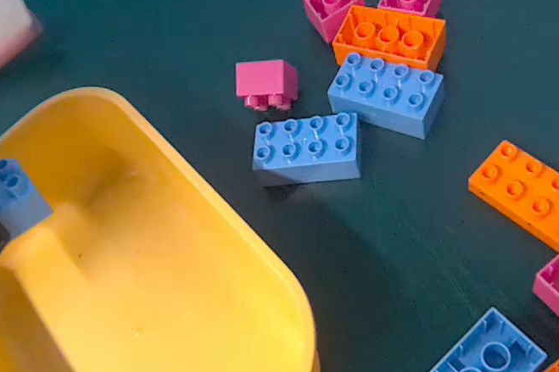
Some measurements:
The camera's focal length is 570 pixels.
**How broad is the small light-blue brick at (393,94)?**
36 millimeters

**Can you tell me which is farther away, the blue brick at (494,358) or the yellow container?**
the yellow container

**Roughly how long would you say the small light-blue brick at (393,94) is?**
66 millimeters

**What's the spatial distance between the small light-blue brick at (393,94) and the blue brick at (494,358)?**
156 millimeters

